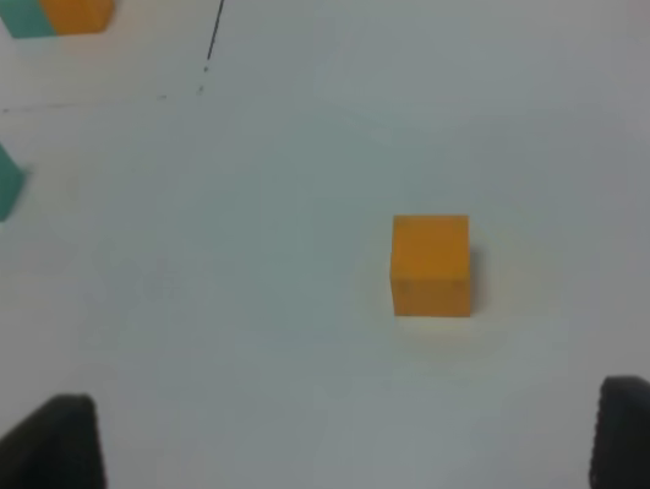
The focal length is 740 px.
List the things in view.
orange blocks, green blocks, white surface with black marks, dark gripper fingers
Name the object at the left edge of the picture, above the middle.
a green block, partly out of view
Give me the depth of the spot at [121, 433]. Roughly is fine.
~15 inches
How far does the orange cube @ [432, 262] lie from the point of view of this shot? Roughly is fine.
~15 inches
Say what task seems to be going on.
picking up or arranging coloured blocks
